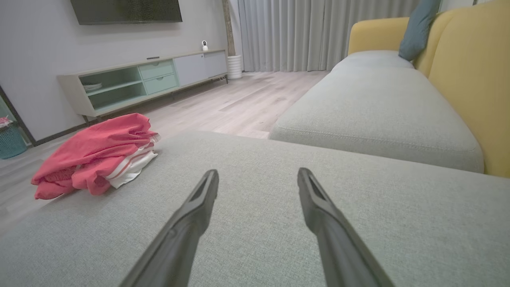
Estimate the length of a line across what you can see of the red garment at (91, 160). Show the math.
Actual size ≈ 22.7 cm
Endpoints: (52, 198), (139, 114)
Apparent size = √((139 − 52)² + (198 − 114)²) = 121 px
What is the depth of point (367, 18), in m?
2.813
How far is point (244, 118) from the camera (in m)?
1.708
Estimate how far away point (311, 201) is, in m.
0.084
